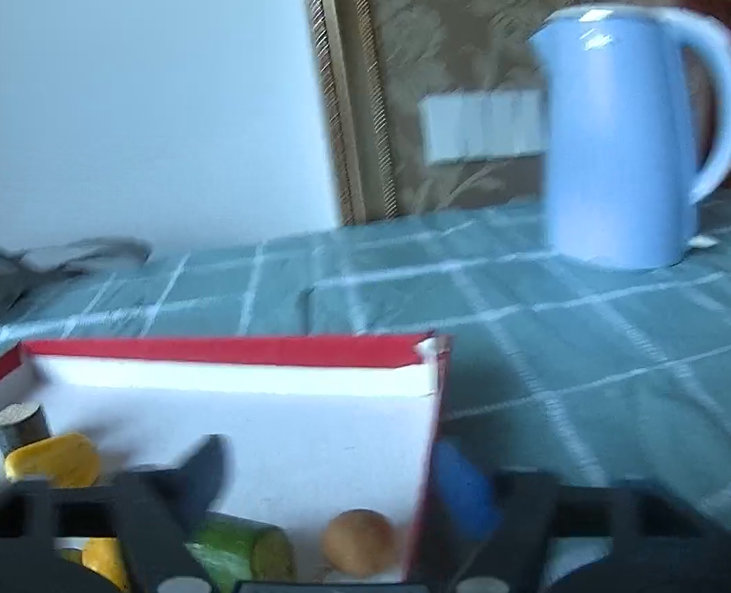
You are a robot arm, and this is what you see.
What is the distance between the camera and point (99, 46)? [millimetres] around 599 mm
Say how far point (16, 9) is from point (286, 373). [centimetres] around 74.1 cm
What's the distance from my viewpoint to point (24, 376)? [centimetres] around 32.7 cm
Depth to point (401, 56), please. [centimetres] around 61.9 cm
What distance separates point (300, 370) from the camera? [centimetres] around 28.2 cm
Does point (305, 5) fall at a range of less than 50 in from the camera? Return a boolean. true
